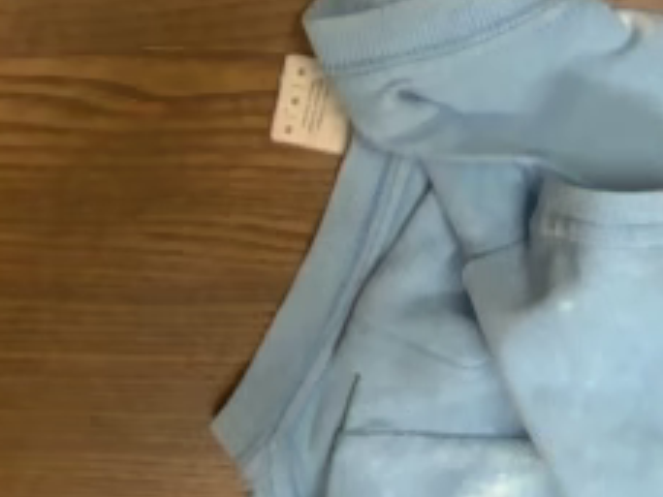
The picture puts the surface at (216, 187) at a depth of 30 cm.
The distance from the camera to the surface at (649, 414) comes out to 31 cm.
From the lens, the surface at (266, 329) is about 31 cm away.
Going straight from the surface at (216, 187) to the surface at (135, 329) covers 6 cm.
